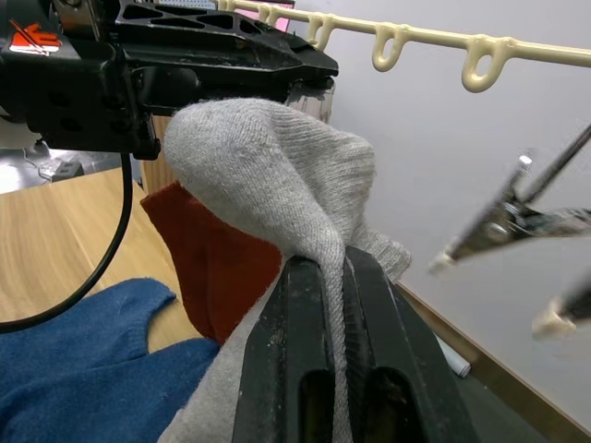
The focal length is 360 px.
Prompt: Would you say the spot at pixel column 205, row 40 sits under 10 inches away from the camera?
Response: Yes

Prompt: For this photo, is the spot at pixel column 40, row 27 or the spot at pixel column 296, row 351 closer to the camera? Answer in a sentence.
Response: Comparing how far the spot at pixel column 40, row 27 and the spot at pixel column 296, row 351 are from the camera, the nearer is the spot at pixel column 296, row 351.

Prompt: what is distance of the spot at pixel column 211, row 170 to the camera
Answer in a sentence.
Response: The z-distance from the camera to the spot at pixel column 211, row 170 is 3.6 inches.

Prompt: Looking at this photo, would you say the spot at pixel column 262, row 329 is nearer to the camera than the spot at pixel column 339, row 194?
Response: Yes

Prompt: Taking depth into account, what's the distance between the spot at pixel column 339, row 194 and the spot at pixel column 296, row 351? Answer in a sentence.
Response: The spot at pixel column 296, row 351 lies at a distance from the spot at pixel column 339, row 194 of about 2.2 inches.

Prompt: The spot at pixel column 284, row 53: more than 3 inches from the lens or not?
Response: Yes

